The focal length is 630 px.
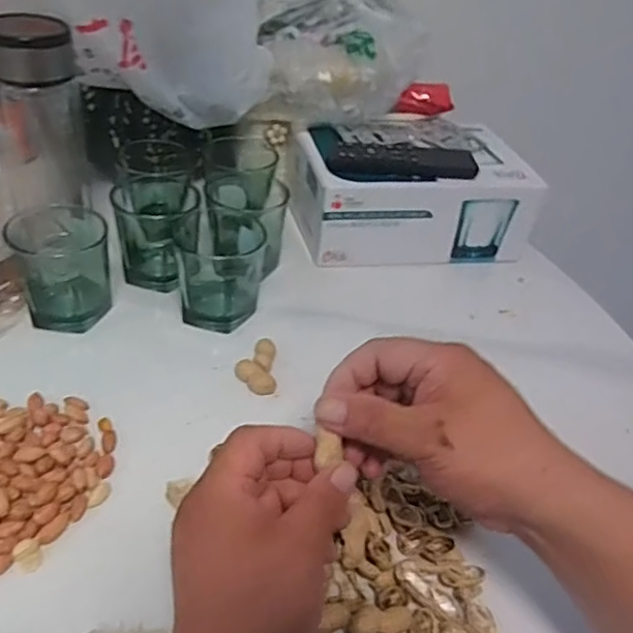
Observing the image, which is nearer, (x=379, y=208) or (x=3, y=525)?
(x=3, y=525)

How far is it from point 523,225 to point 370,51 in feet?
0.768

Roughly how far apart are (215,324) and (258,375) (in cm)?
8.0

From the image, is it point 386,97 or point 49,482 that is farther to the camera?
point 386,97

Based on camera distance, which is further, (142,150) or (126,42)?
(142,150)

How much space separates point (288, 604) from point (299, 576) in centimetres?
1.3

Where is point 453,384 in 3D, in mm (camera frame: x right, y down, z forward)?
(66, 33, 307)

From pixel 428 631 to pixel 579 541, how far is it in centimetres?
10.9

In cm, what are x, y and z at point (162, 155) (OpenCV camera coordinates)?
(-16.1, -16.7, 65.7)

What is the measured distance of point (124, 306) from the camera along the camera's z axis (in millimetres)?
554

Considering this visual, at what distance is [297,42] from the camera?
25.87 inches

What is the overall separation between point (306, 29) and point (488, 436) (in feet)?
1.767

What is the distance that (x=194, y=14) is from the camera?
0.584 metres

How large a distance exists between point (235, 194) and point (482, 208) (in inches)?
9.56

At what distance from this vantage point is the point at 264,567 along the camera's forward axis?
264 mm

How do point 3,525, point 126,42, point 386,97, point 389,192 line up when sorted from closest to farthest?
point 3,525 < point 126,42 < point 389,192 < point 386,97

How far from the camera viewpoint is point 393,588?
1.165 feet

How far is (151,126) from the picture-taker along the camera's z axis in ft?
2.098

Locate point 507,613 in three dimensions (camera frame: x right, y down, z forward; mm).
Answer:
(109, 171, 356)

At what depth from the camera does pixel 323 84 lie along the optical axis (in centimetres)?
63.6

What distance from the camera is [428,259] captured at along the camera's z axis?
665 millimetres

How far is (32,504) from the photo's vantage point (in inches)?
14.13

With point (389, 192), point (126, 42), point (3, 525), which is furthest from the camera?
point (389, 192)
